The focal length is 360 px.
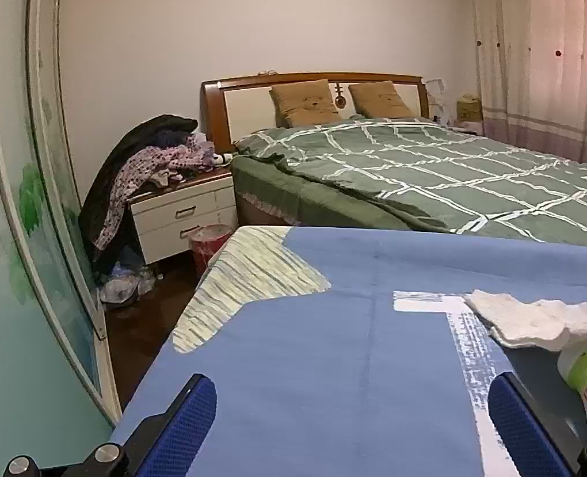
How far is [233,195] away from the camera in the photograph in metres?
2.013

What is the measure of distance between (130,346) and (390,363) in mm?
1556

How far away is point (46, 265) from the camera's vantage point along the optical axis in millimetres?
986

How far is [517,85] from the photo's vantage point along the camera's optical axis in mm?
2619

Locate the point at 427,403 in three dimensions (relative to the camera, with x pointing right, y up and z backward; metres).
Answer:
(0.084, -0.105, -0.197)

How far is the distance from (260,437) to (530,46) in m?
3.613

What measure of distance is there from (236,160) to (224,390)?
198.0 centimetres

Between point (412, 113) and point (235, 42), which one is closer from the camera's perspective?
point (235, 42)

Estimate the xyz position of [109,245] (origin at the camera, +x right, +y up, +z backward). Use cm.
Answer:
(-103.5, -0.8, -179.0)

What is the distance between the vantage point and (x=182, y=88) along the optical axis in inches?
80.53

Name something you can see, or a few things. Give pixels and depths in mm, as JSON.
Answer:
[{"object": "crumpled white tissue", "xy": [534, 320], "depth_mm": 242}, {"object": "bed", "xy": [466, 175], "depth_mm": 1424}]

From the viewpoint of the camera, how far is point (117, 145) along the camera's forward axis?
180.0 centimetres

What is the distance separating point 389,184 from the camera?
125.8cm

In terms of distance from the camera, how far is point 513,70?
102.81 inches

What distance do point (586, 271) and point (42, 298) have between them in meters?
1.003

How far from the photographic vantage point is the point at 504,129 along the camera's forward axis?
2.866 m

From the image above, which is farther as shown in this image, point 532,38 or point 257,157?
point 532,38

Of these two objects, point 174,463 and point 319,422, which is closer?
point 174,463
